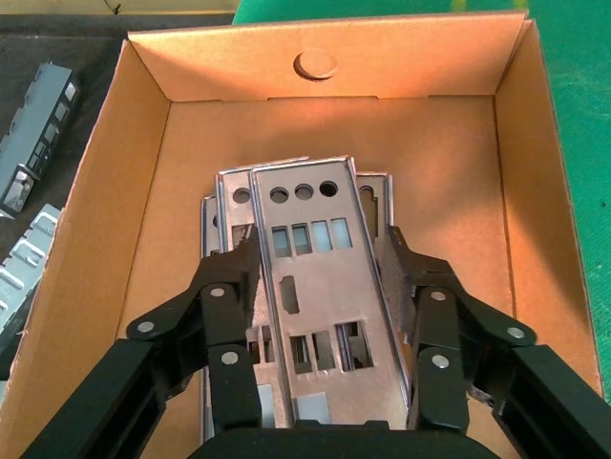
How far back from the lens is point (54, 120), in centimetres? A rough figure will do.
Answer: 33
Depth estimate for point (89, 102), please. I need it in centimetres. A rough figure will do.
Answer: 36
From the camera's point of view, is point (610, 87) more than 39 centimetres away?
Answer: no
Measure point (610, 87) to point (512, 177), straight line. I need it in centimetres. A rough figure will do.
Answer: 8
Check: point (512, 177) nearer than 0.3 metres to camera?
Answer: yes
